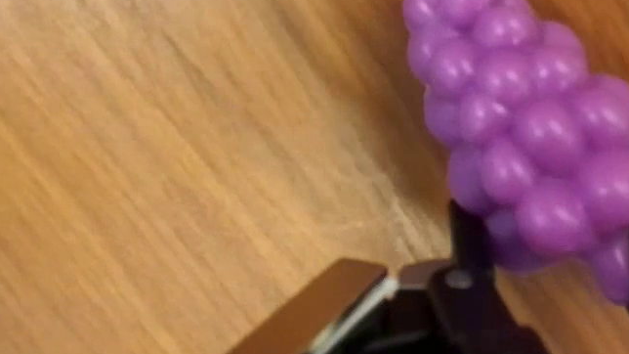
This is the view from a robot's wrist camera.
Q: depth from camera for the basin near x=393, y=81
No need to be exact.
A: The camera can't see the basin from here.
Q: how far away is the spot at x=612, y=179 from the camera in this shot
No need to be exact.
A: 0.13 m
